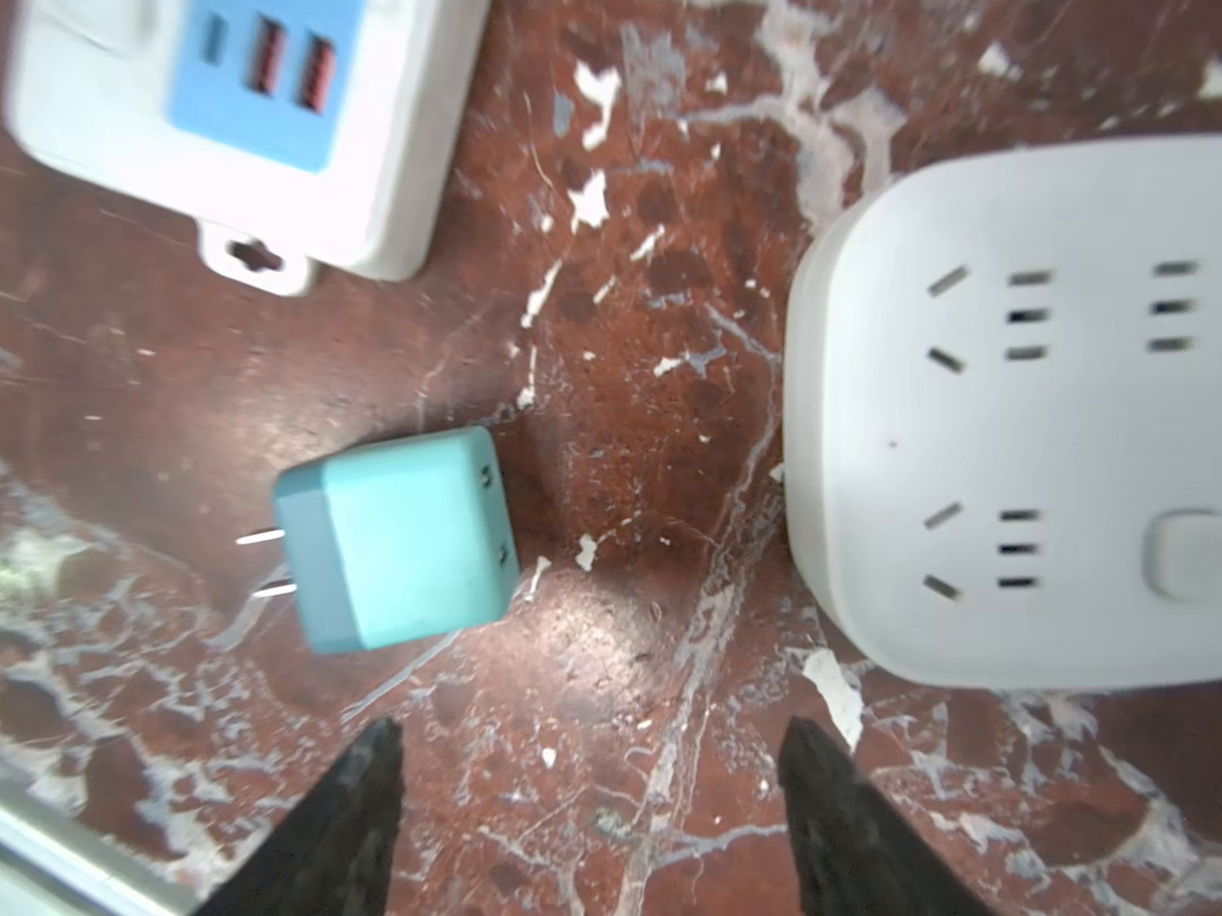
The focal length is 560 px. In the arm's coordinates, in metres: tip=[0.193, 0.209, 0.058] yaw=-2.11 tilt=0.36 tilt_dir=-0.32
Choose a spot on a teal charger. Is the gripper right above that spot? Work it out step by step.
Teal charger: at (394, 523)
Going straight down, the gripper lands at: (595, 605)
Error right in the picture: about -0.042 m
Error up in the picture: about 0.027 m
Picture right, in the arm's axes = (cos(yaw), sin(yaw)) = (cos(-2.11), sin(-2.11)) = (-0.513, -0.858)
Picture up, in the arm's axes = (-sin(yaw), cos(yaw)) = (0.858, -0.513)
Move = error right * picture right + error up * picture up = -0.042 * (-0.513, -0.858) + 0.027 * (0.858, -0.513) = (0.045, 0.022) m
New position = tip + move = (0.193, 0.209) + (0.045, 0.022) = (0.238, 0.231) m
Distance to move = sqrt(0.045^2 + 0.022^2) = 0.050 m
Lined up (within 0.02 m)? 0.050 >= 0.02, so no
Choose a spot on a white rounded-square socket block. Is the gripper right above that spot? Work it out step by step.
White rounded-square socket block: at (1085, 329)
Going straight down, the gripper lands at: (595, 605)
Error right in the picture: about 0.092 m
Error up in the picture: about 0.066 m
Picture right, in the arm's axes = (cos(yaw), sin(yaw)) = (cos(-2.11), sin(-2.11)) = (-0.513, -0.858)
Picture up, in the arm's axes = (-sin(yaw), cos(yaw)) = (0.858, -0.513)
Move = error right * picture right + error up * picture up = 0.092 * (-0.513, -0.858) + 0.066 * (0.858, -0.513) = (0.009, -0.113) m
New position = tip + move = (0.193, 0.209) + (0.009, -0.113) = (0.202, 0.096) m
Distance to move = sqrt(0.009^2 + (-0.113)^2) = 0.113 m
Lined up (within 0.02 m)? 0.113 >= 0.02, so no
